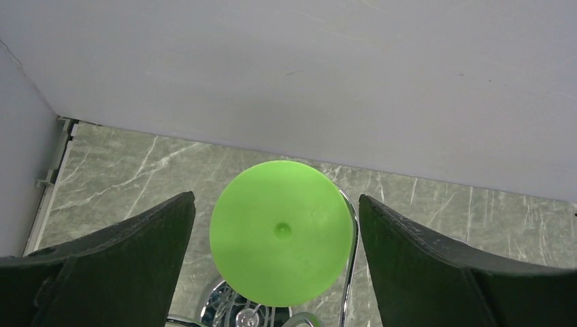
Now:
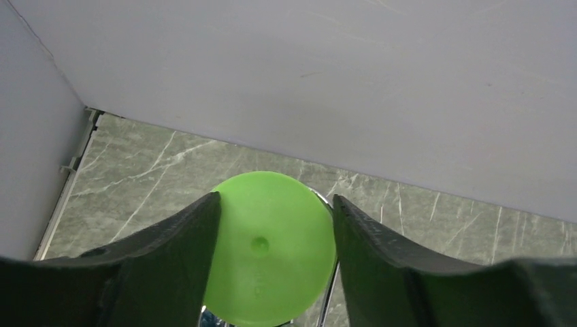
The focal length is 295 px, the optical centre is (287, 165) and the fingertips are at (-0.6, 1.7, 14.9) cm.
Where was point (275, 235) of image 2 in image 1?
[296, 220]
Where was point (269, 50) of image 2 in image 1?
[256, 50]
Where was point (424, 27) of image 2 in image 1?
[402, 24]
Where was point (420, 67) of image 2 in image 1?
[398, 62]
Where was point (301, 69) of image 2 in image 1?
[286, 68]
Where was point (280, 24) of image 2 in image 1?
[267, 24]
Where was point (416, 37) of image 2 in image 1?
[395, 34]
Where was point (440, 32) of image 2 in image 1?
[417, 28]
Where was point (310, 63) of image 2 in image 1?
[295, 62]
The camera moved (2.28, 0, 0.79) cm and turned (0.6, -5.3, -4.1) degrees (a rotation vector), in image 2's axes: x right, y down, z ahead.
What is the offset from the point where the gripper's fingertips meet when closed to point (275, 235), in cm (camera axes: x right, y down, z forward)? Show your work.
In image 1: (296, 220)
Lens distortion: small
Corrected for the turn = (296, 220) rotated by (-0.6, 5.3, 4.1) degrees = (319, 225)
Parallax in x = 319 - 275 = 44 px
Pixels from centre = 319 - 287 = 32 px
Depth = (focal length * move right - pixels from centre * move ahead) / parallax = (295 * 2.28 - 32 * 0.79) / 44 = (672.6 - 25.28) / 44 = 647.32 / 44 = 14.7 cm
Right of the camera = (x - centre x) * depth / focal length = (275 - 287) * 14.7 / 295 = -0.6 cm
Down from the camera = (y - centre y) * depth / focal length = (235 - 165) * 14.7 / 295 = 3.5 cm
From the fingertips = (right, down, depth) - fingertips = (-0.6, 3.5, 14.7) - (-0.6, 1.7, 14.9) = (0.0, 1.8, -0.2) cm
Between the fingers? yes
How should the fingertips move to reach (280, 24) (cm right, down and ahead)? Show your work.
In image 1: (267, 24)
Lens distortion: small
Corrected for the turn = (267, 24) rotated by (-0.6, 5.3, 4.1) degrees = (304, 28)
Parallax in x = 304 - 280 = 24 px
Pixels from centre = 304 - 287 = 17 px
Depth = (focal length * move right - pixels from centre * move ahead) / parallax = (295 * 2.28 - 17 * 0.79) / 24 = (672.6 - 13.43) / 24 = 659.17 / 24 = 27.5 cm
Right of the camera: about -0.7 cm
Down from the camera: about -13.3 cm
From the fingertips = (right, down, depth) - fingertips = (-0.7, -13.3, 27.5) - (-0.6, 1.7, 14.9) = (-0.1, -15.0, 12.6) cm
Between the fingers? no
